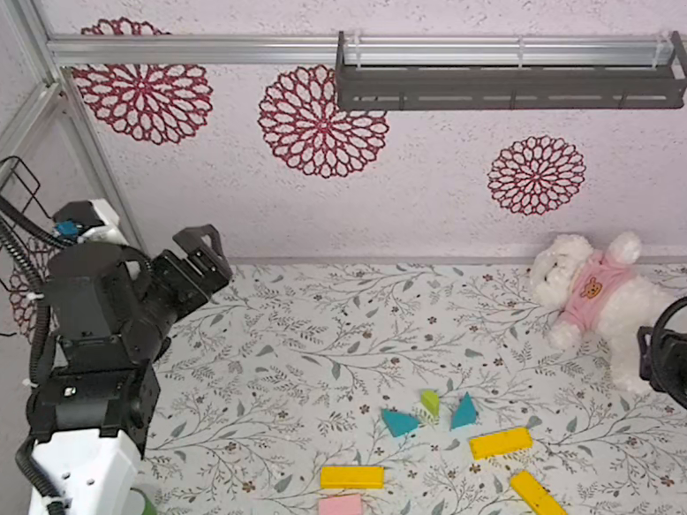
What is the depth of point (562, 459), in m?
0.981
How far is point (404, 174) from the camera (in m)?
1.134
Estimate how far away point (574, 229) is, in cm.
123.2
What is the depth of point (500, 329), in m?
1.137
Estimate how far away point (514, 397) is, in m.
1.053
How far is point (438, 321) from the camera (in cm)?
115.6
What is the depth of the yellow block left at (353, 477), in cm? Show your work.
Opposite edges: (318, 477), (388, 477)
Physical size ≈ 10.1 cm
Apparent size = 388 - 318 = 70 px
Focal length ≈ 660 px
Depth = focal length * physical size / apparent size = 660 * 10.1 / 70 = 95.2 cm
